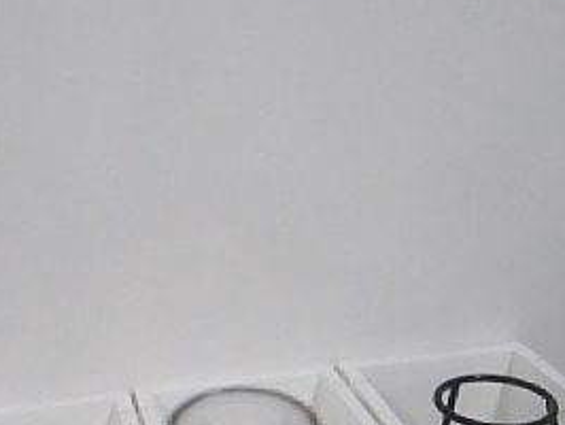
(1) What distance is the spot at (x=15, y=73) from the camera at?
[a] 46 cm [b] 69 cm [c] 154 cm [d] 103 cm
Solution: [b]
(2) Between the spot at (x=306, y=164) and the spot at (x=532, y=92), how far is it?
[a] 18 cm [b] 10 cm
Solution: [a]
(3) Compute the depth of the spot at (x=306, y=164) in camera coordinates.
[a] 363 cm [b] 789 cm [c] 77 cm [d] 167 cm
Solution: [c]
